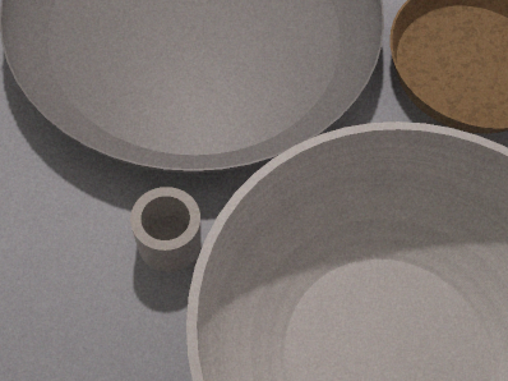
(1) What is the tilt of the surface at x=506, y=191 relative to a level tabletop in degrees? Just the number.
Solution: 71
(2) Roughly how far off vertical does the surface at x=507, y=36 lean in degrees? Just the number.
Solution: 90
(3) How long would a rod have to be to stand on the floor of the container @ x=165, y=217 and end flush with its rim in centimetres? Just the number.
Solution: 2
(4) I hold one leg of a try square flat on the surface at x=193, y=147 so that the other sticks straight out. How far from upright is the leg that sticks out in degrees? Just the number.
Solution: 0
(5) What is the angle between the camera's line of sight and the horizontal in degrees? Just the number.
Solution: 62
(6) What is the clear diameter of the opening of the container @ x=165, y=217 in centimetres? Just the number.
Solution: 2
